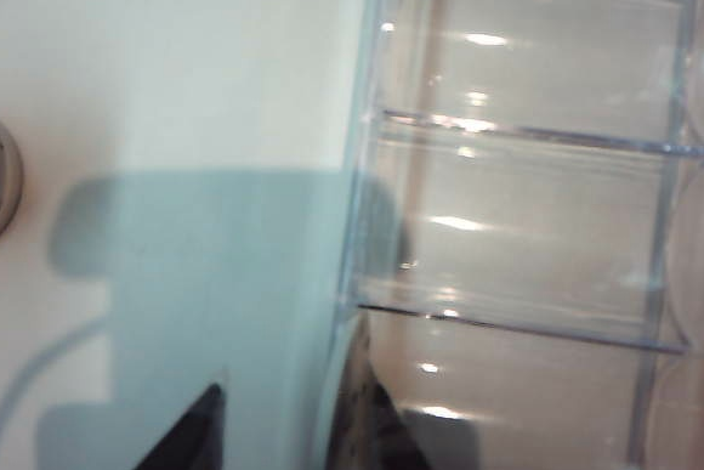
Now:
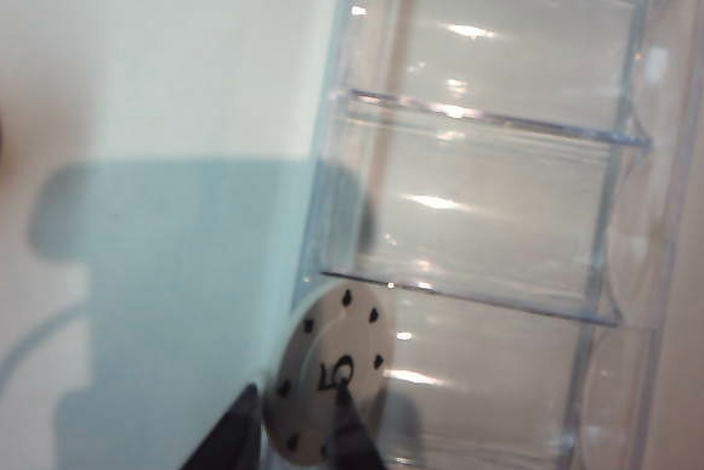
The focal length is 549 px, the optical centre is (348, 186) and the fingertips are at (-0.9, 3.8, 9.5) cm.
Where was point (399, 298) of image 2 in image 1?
[441, 329]
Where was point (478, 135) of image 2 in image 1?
[519, 151]
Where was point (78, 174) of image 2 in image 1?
[99, 188]
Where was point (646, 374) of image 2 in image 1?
out of view
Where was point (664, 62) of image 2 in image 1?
out of view
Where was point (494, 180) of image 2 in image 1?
[539, 198]
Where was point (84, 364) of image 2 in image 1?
[104, 383]
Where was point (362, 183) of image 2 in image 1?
[397, 207]
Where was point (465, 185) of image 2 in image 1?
[507, 205]
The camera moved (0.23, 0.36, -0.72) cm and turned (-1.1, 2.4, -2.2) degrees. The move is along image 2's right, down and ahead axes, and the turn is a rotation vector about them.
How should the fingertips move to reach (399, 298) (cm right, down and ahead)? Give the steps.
In image 1: (441, 329)
Lens distortion: small
Without the rotation = (441, 329) rotated by (1.1, -2.4, 2.2) degrees = (412, 320)
Shift in y = 320 - 298 = 22 px
Pixels from centre = 320 - 186 = 134 px
Depth = (focal length * move down - pixels from centre * move ahead) / shift = (549 * 0.36 - 134 * (-0.72)) / 22 = (197.64 - (-96.48)) / 22 = 294.12 / 22 = 13.4 cm
Right of the camera = (x - centre x) * depth / focal length = (399 - 348) * 13.4 / 549 = 1.2 cm
Down from the camera = (y - centre y) * depth / focal length = (298 - 186) * 13.4 / 549 = 2.7 cm
Offset = (right, down, depth) - fingertips = (1.2, 2.7, 13.4) - (-0.9, 3.8, 9.5) = (2.1, -1.1, 3.9) cm
Between the fingers? no
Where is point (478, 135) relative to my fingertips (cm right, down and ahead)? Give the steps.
In image 1: (519, 151)
Lens distortion: small
Without the rotation = (519, 151) rotated by (1.1, -2.4, 2.2) degrees = (496, 147)
Shift in x = 496 - 478 = 18 px
Pixels from centre = 496 - 348 = 148 px
Depth = (focal length * move right - pixels from centre * move ahead) / shift = (549 * 0.23 - 148 * (-0.72)) / 18 = (126.27 - (-106.56)) / 18 = 232.83 / 18 = 12.9 cm
Right of the camera = (x - centre x) * depth / focal length = (478 - 348) * 12.9 / 549 = 3.1 cm
Down from the camera = (y - centre y) * depth / focal length = (135 - 186) * 12.9 / 549 = -1.2 cm
Offset = (right, down, depth) - fingertips = (3.1, -1.2, 12.9) - (-0.9, 3.8, 9.5) = (4.0, -5.0, 3.4) cm
Between the fingers? no
